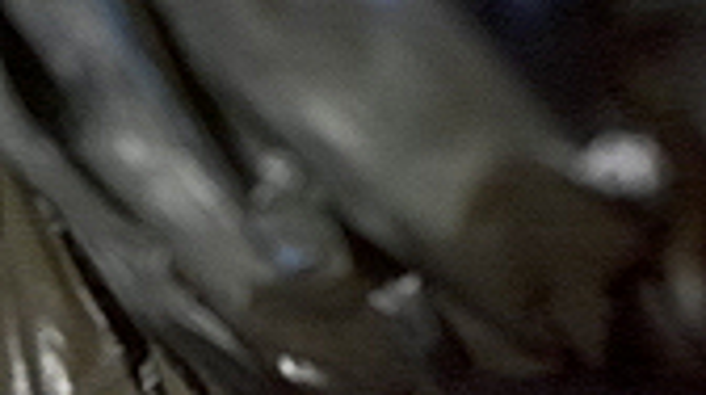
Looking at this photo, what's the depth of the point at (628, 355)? Approximately 0.134 metres
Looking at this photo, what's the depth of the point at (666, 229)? Approximately 0.126 metres
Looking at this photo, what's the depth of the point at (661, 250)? Approximately 0.128 metres
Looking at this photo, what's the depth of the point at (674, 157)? Approximately 0.119 metres
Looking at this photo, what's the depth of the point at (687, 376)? Approximately 0.118 metres
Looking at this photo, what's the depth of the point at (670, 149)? Approximately 0.119 metres
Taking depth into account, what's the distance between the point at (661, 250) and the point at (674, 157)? Approximately 0.032 metres
